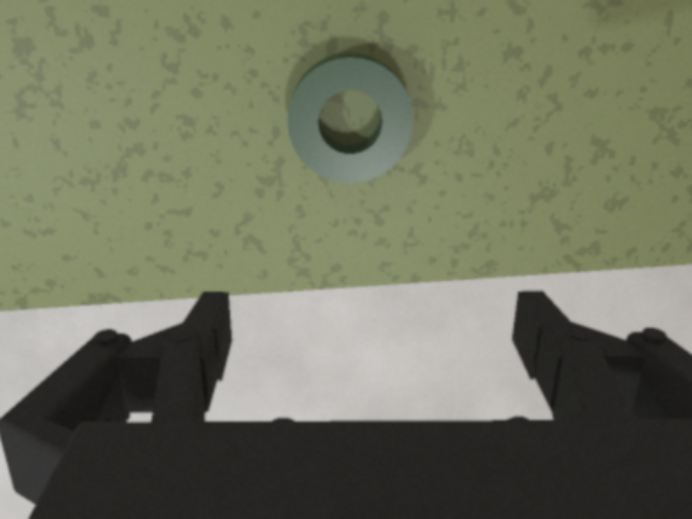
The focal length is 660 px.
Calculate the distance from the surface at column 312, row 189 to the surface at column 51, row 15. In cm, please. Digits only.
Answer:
15.5
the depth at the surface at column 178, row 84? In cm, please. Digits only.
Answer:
33.8
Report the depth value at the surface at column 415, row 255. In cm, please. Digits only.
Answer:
38.0
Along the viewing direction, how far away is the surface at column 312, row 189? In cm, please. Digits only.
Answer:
36.3
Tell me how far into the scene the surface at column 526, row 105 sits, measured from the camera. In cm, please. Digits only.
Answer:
34.6
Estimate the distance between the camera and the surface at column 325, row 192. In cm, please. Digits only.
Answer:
36.3
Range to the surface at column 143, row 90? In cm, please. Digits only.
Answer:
33.9
